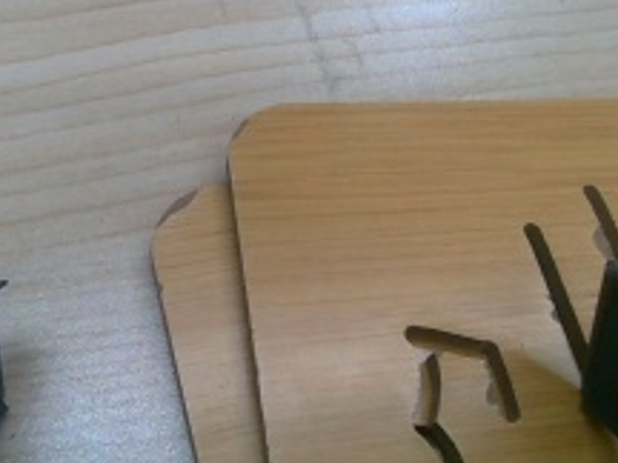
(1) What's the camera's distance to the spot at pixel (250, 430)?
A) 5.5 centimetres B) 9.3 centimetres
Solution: B
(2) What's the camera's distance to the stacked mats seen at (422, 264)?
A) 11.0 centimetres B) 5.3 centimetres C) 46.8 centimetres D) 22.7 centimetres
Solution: A
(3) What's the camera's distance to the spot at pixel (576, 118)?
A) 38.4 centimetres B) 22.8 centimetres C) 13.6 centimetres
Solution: C
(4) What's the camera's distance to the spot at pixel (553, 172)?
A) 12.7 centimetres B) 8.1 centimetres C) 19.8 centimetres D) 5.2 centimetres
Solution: A
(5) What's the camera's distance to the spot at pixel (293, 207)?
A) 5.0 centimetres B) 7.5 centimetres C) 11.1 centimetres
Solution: C
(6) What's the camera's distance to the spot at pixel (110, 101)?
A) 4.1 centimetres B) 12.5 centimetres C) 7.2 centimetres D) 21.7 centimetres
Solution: B
